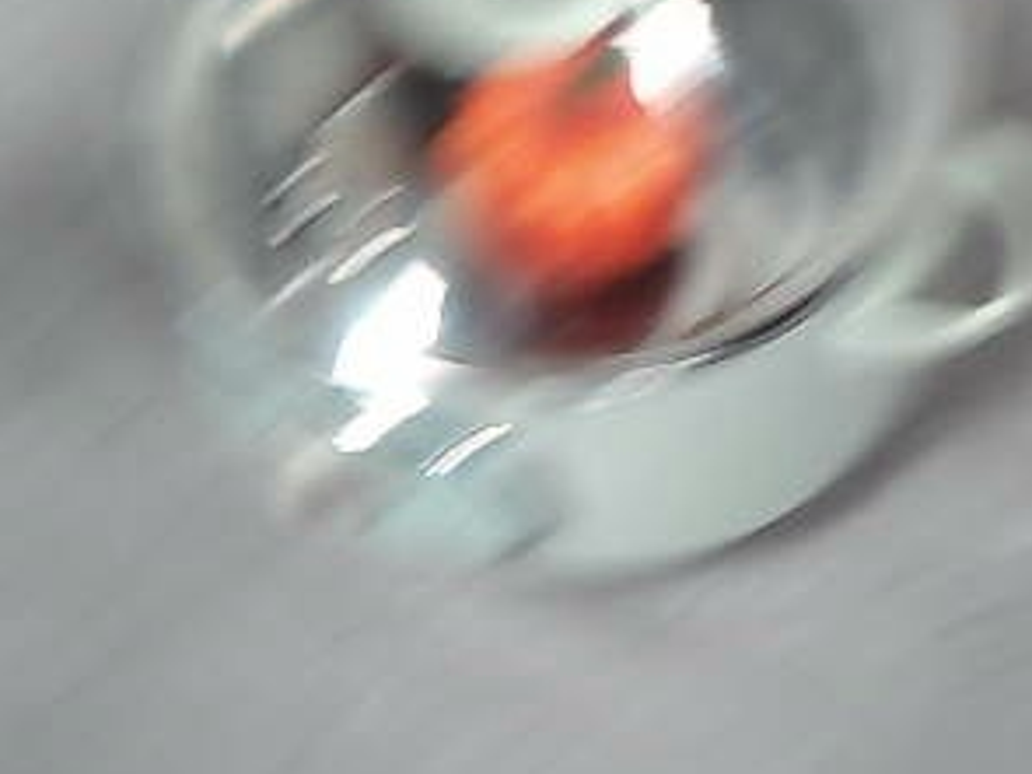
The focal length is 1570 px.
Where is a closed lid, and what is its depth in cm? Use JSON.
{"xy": [295, 71], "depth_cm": 53.6}
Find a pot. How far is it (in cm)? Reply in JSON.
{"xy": [729, 471], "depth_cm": 45.0}
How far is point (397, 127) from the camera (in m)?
0.572
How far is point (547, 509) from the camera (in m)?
0.444
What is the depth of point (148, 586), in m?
0.539
